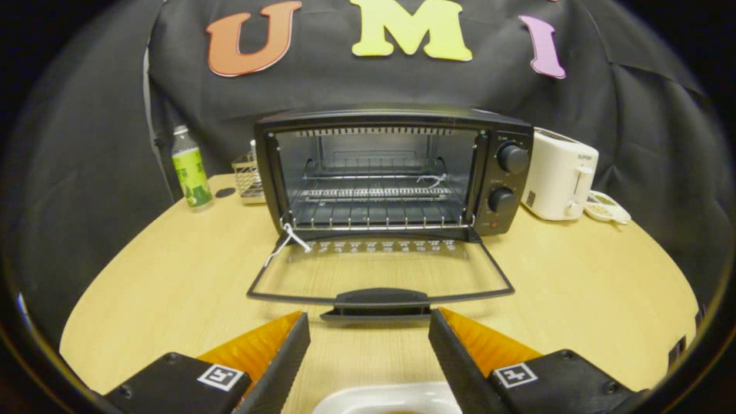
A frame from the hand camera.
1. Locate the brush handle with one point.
The camera can't see the brush handle from here.
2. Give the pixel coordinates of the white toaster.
(558, 174)
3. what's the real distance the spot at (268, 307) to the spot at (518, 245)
Around 346mm
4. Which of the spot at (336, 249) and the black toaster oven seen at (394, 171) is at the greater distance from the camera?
The black toaster oven seen at (394, 171)
